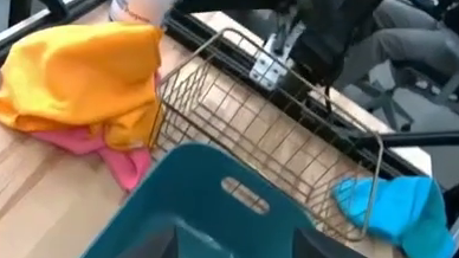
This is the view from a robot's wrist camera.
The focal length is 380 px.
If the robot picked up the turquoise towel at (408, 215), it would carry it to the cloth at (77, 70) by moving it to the left in the frame.
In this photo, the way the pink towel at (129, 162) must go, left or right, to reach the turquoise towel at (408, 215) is right.
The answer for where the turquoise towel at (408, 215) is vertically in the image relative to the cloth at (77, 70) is down.
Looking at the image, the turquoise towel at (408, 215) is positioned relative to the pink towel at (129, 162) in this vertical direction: down.
